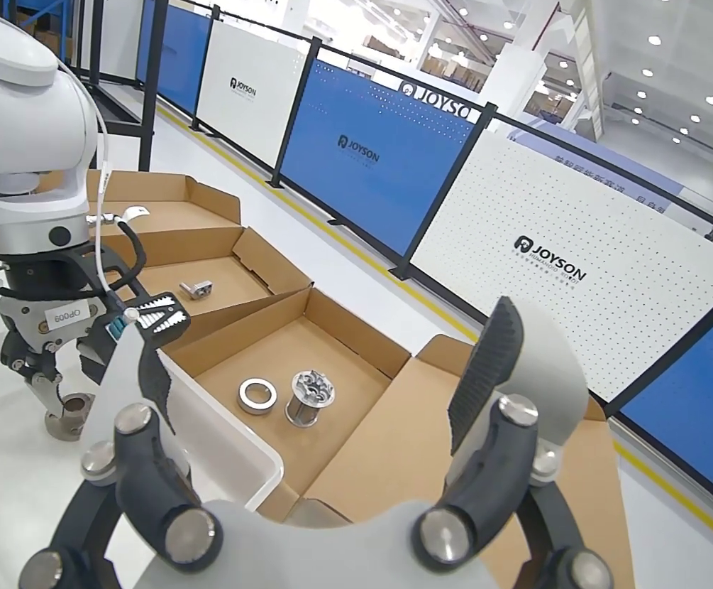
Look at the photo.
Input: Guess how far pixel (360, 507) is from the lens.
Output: 29.2 cm
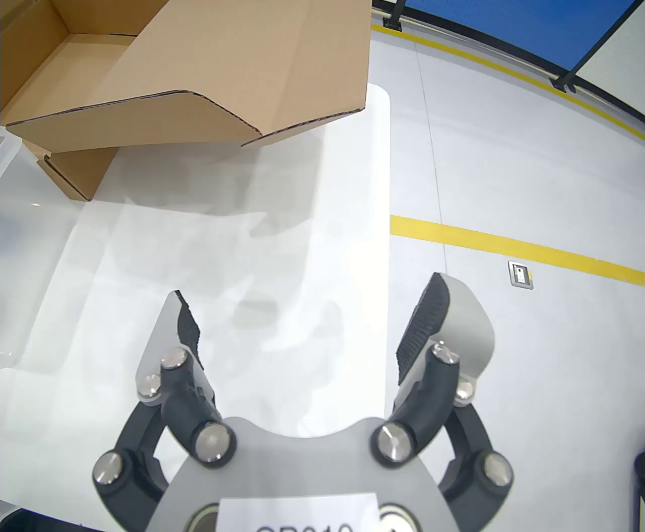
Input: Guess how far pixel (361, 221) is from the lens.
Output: 26.8 cm
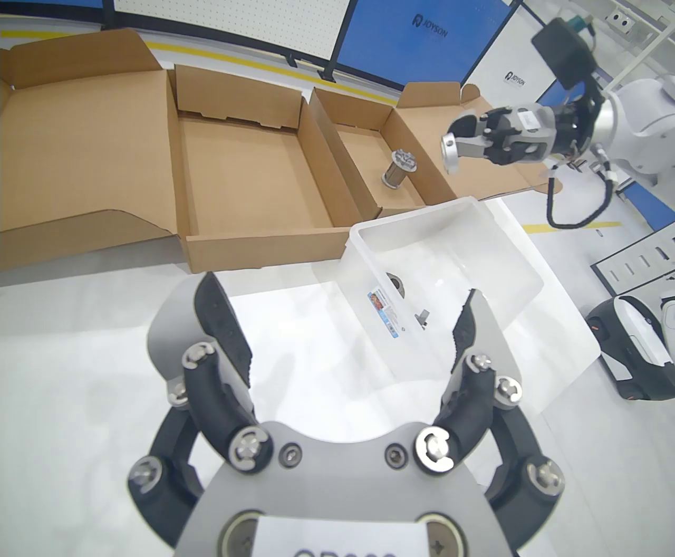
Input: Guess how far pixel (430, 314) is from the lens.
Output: 40.5 cm
